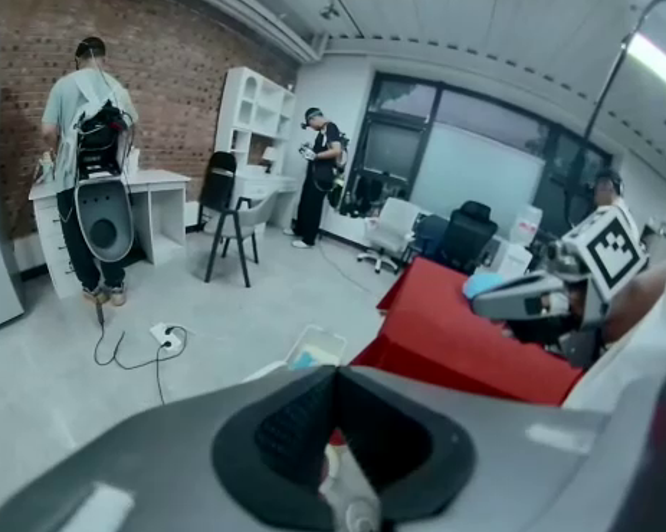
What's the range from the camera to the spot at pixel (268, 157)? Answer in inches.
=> 107 in
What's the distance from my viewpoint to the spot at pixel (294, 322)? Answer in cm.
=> 149 cm
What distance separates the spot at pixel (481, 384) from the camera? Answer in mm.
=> 331 mm
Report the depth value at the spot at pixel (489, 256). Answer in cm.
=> 260 cm
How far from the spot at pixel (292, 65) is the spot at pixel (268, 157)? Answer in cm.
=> 148 cm
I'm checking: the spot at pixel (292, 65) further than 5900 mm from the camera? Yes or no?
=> No
